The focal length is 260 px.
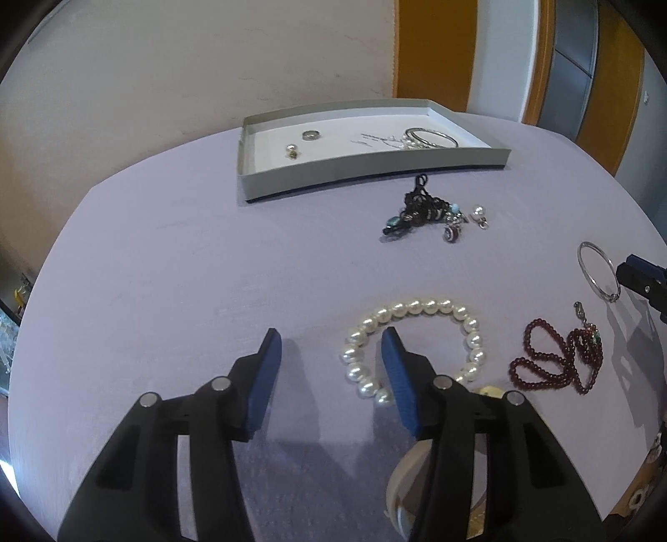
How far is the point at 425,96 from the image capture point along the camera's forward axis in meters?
0.36

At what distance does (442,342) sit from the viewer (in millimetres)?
127

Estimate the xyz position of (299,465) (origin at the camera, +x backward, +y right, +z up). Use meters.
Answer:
(-0.093, -0.015, -0.088)

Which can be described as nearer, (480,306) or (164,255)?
(480,306)

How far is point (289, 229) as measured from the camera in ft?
0.61

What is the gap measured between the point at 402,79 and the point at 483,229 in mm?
334

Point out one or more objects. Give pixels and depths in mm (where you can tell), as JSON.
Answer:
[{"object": "pearl bracelet", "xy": [417, 309]}, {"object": "small charm", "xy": [292, 151], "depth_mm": 250}, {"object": "ring", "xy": [311, 134]}, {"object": "dark red bead string", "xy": [555, 363]}, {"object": "silver bangle", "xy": [596, 271]}, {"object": "grey tray", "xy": [335, 168], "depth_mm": 203}]

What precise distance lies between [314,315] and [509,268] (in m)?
0.14

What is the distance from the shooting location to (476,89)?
1.178 ft

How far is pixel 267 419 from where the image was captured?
0.11 m

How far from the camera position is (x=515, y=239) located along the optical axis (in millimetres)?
173

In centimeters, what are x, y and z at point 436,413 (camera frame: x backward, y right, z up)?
(-6.4, 3.1, -4.2)

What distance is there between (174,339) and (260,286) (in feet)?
0.21

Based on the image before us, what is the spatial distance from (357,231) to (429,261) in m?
0.06

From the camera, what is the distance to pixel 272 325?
0.14m

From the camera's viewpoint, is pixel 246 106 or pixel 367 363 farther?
pixel 246 106

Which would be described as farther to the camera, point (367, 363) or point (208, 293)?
point (208, 293)

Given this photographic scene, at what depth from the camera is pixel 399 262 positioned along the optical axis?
0.532 ft
